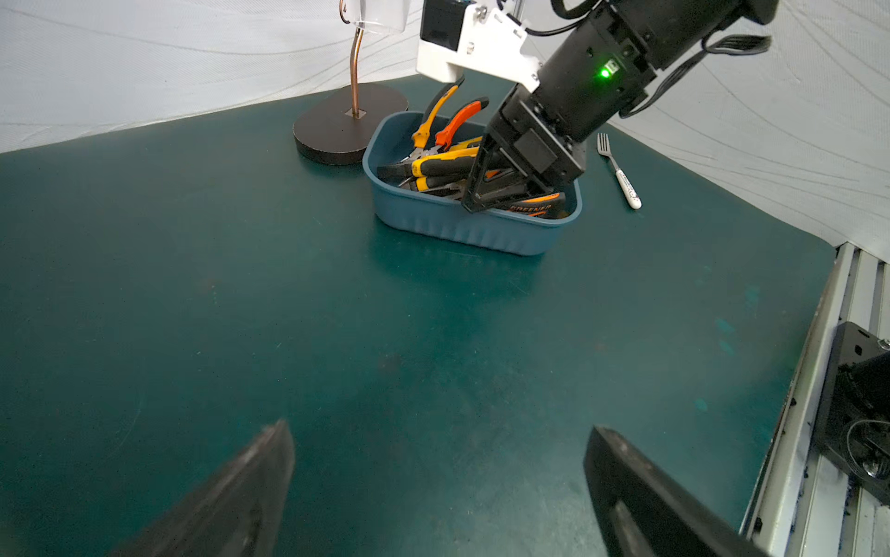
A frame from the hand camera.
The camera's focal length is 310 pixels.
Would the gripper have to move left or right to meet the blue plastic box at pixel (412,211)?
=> left
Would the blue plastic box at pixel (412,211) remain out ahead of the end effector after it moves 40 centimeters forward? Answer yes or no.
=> no
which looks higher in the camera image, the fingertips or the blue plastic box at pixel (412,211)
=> the blue plastic box at pixel (412,211)
